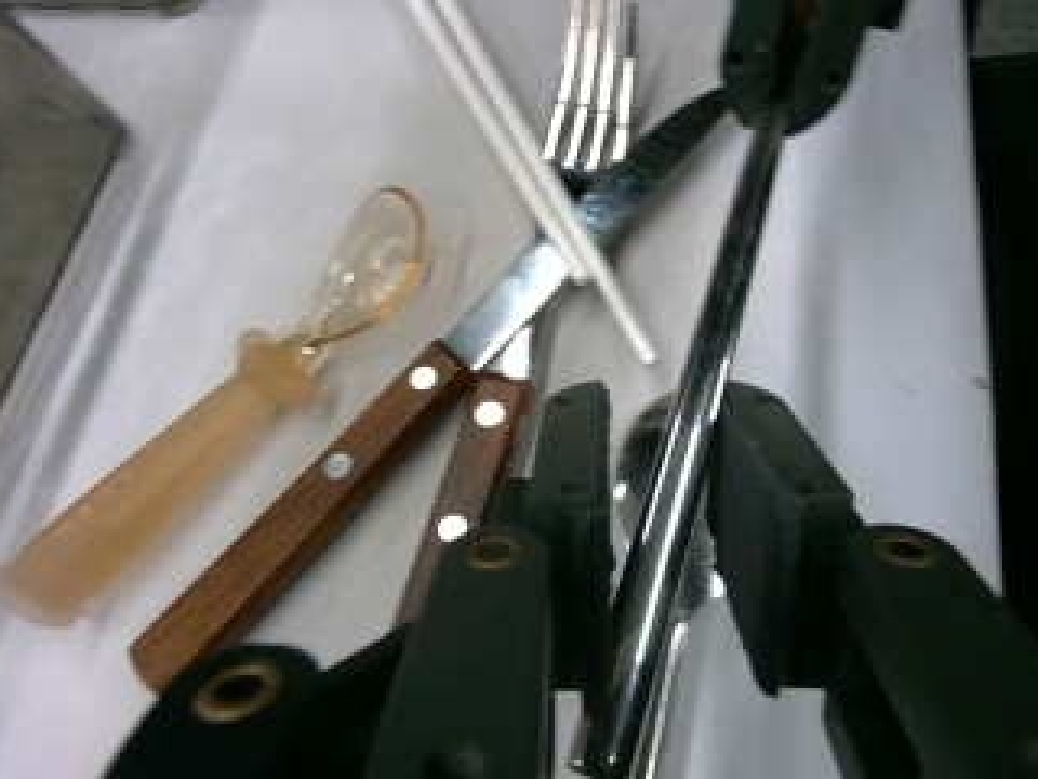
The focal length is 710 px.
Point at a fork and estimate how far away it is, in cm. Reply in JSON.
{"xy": [588, 124], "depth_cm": 19.5}
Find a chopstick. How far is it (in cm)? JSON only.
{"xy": [510, 150], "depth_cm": 19.2}
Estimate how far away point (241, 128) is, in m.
0.213
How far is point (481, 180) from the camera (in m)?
0.196
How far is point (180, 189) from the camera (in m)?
0.208
